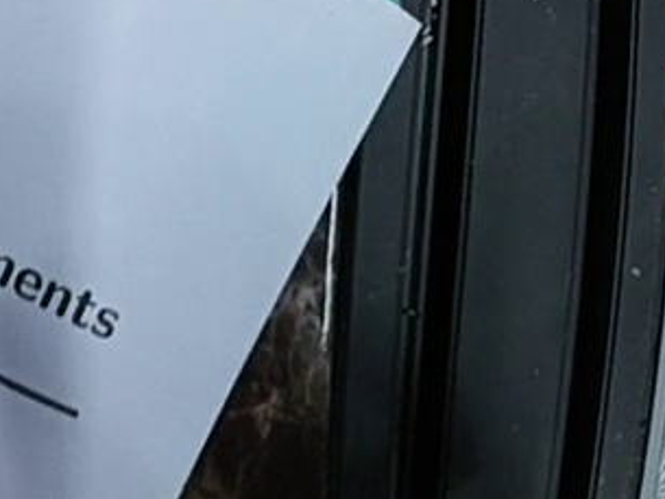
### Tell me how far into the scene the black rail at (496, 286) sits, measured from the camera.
120 millimeters.

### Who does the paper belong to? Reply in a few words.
Can't tell from the photo.

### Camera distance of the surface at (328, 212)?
114 millimeters.

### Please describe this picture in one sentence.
A tilted, pale sheet of paper with some printing on it is in front of dark vertical rails and a patch of brown marbled surface.

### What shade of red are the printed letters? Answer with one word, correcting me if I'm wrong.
Black

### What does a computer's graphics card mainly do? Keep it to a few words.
Renders images for the display

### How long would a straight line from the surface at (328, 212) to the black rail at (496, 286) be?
30 millimeters.

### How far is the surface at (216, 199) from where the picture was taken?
109 millimeters.

